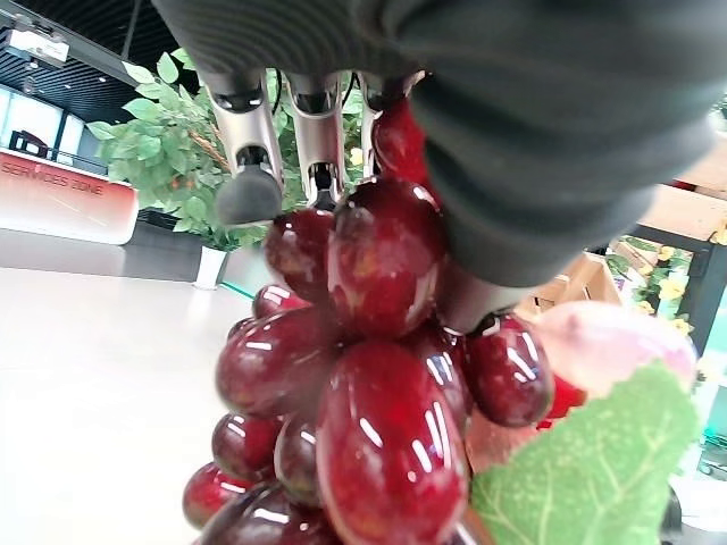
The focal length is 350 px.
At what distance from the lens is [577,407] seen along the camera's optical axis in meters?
0.102

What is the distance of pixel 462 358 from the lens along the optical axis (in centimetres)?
9.3

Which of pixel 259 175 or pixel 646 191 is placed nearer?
pixel 646 191

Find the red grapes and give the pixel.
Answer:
[364, 342]

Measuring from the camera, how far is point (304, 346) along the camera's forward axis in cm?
8.4

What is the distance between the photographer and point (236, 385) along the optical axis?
0.265 ft

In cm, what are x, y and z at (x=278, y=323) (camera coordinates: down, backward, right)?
(0.7, -8.7, -2.3)

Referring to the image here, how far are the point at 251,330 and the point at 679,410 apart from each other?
11.0 centimetres

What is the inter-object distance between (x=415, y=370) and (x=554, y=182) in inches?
1.62

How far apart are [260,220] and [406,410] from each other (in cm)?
8.5

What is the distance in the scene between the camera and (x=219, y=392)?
0.275 feet

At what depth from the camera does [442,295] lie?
8.5 cm

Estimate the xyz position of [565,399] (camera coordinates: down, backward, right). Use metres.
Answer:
(0.035, -0.116, 0.063)

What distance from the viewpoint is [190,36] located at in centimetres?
7.7

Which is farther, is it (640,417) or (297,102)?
(297,102)

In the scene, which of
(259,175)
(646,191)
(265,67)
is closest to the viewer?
(646,191)

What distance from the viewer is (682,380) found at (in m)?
0.096

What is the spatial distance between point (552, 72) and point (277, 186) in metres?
0.095
